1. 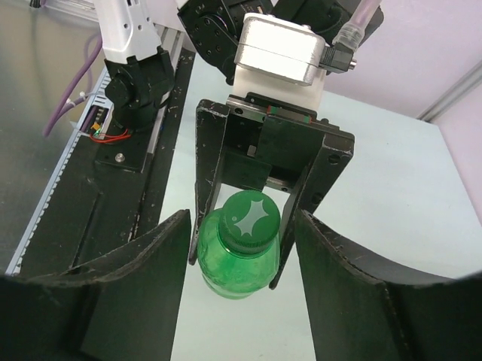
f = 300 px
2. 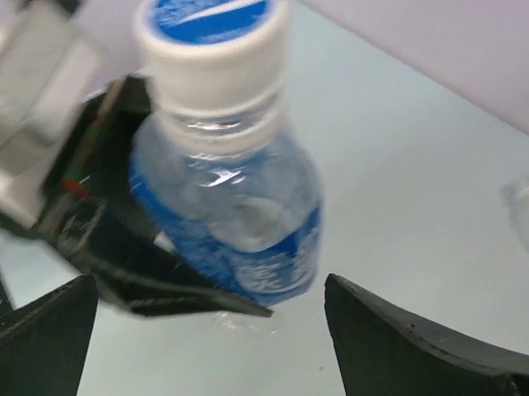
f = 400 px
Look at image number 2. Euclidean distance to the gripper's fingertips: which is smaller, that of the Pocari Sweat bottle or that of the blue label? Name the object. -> the Pocari Sweat bottle
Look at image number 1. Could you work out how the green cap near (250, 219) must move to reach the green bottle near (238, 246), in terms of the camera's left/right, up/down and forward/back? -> 0.2 in to the left, 0.5 in down, 0.0 in back
